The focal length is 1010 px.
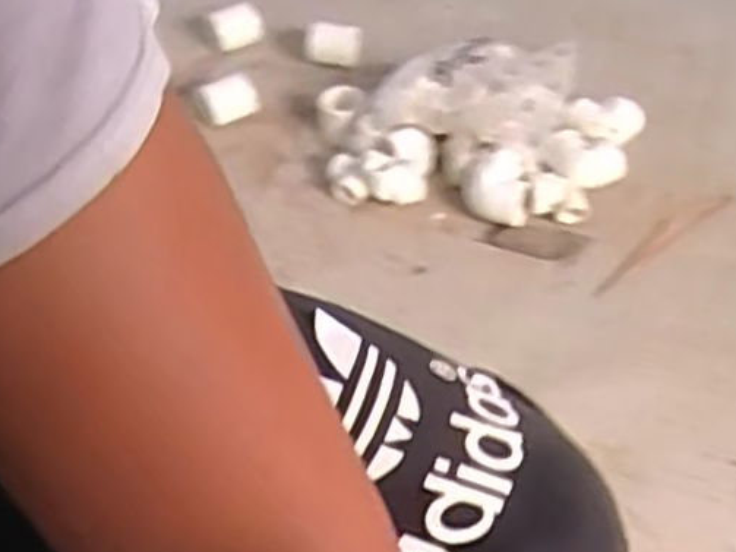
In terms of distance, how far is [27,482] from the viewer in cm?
26.8

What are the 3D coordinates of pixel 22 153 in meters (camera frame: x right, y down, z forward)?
(-0.072, -0.026, 0.220)

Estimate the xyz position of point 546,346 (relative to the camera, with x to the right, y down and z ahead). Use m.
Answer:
(0.158, 0.062, 0.885)

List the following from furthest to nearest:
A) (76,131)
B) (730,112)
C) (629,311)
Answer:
1. (730,112)
2. (629,311)
3. (76,131)

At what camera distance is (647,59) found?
1.080 meters

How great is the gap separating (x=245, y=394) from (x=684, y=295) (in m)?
0.683

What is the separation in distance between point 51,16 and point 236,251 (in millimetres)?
76

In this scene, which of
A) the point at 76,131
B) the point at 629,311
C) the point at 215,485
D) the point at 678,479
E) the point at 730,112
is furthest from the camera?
the point at 730,112

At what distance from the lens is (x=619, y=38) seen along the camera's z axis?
1107 millimetres

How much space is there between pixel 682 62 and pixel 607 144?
17.3 cm

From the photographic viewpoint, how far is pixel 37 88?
221 millimetres

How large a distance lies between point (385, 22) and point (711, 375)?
0.652m

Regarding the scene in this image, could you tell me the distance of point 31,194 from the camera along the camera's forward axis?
8.72 inches

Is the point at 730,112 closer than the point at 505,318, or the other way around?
the point at 505,318

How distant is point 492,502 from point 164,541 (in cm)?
16.1

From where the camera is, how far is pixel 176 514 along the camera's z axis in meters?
0.269

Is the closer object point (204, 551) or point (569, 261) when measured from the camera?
point (204, 551)

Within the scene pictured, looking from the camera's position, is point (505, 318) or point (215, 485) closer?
point (215, 485)

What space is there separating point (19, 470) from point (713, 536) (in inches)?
23.78

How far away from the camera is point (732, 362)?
0.834m

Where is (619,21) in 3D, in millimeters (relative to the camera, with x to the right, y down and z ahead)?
(278, -282, 1097)

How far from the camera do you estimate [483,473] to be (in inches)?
15.75

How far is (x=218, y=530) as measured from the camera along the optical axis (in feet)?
0.892
